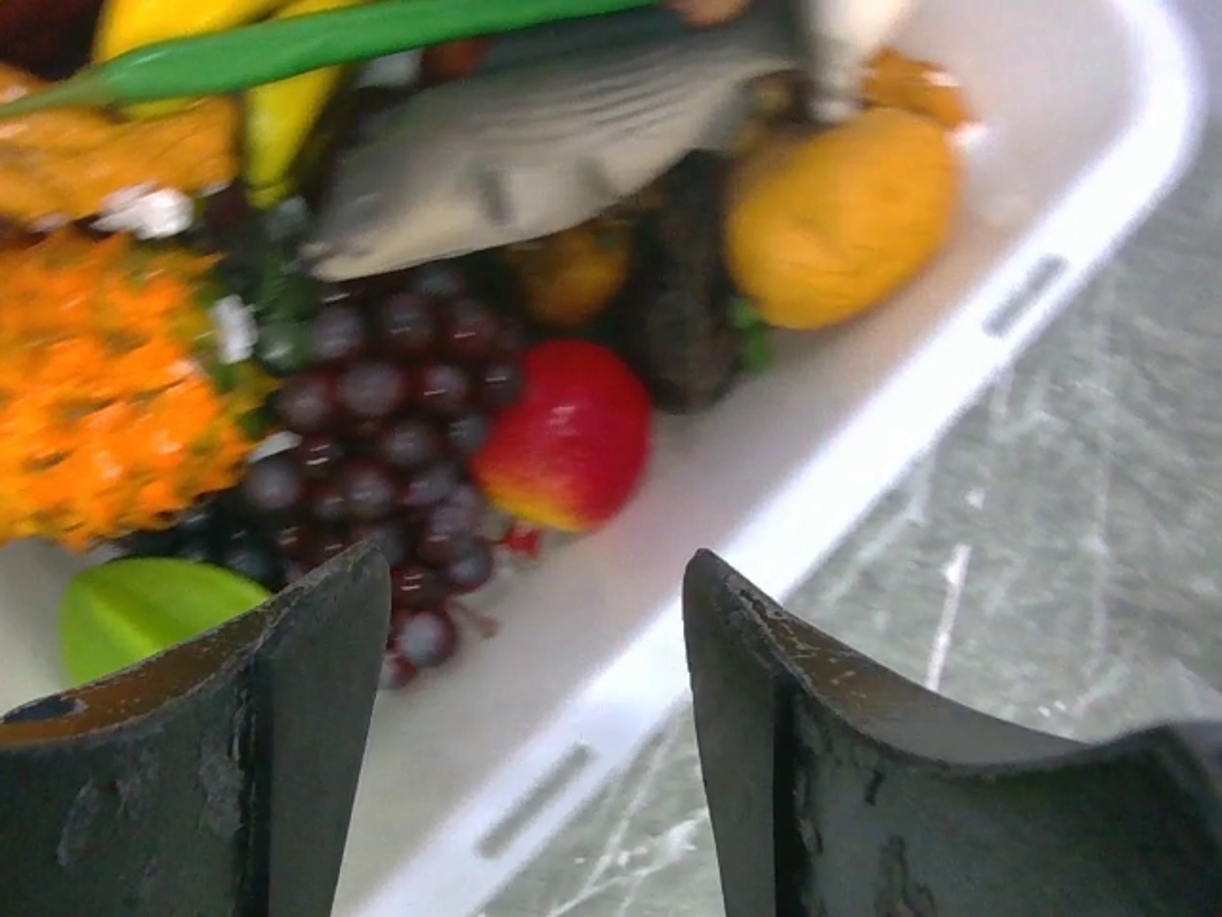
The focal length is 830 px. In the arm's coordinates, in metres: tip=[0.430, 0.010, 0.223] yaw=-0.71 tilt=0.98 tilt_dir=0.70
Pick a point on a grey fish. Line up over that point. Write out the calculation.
Grey fish: pixel (526, 144)
Going straight down, the gripper lands at: (459, 543)
Gap right in the picture ≈ 0.015 m
Gap up in the picture ≈ 0.127 m
Picture right, in the arm's axes = (cos(yaw), sin(yaw)) = (cos(-0.71), sin(-0.71)) = (0.758, -0.652)
Picture up, in the arm's axes = (-sin(yaw), cos(yaw)) = (0.652, 0.758)
Move = gap right × picture right + gap up × picture up = 0.015 × (0.758, -0.652) + 0.127 × (0.652, 0.758) = (0.094, 0.086) m
New position = tip + move = (0.430, 0.010) + (0.094, 0.086) = (0.524, 0.096) m
Distance to move = √(0.094² + 0.086²) = 0.127 m
Lined up before moving (within 0.02 m)? 0.127 ≥ 0.02, so no
